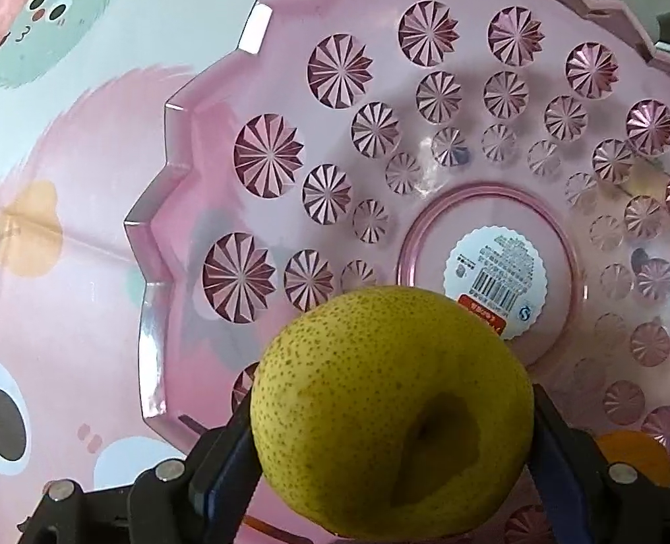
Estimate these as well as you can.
Prompt: Depth to the point at (426, 260), please. Answer in centimetres.
Response: ~17.9 centimeters

Prompt: Depth to the point at (569, 30), please. Answer in centimetres.
Response: ~14.1 centimeters

Prompt: Depth to the point at (233, 371), please. Answer in centimetres.
Response: ~12.1 centimeters

Prompt: Depth to the point at (620, 436), please. Answer in centimetres.
Response: ~11.4 centimeters

Prompt: Depth to the point at (561, 375), please. Answer in centimetres.
Response: ~17.5 centimeters

Prompt: Depth to the point at (203, 386), please. Answer in centimetres.
Response: ~11.1 centimeters

Prompt: What's the distance to the point at (383, 362) from the camera position in centimetres?
Response: ~7.8 centimeters

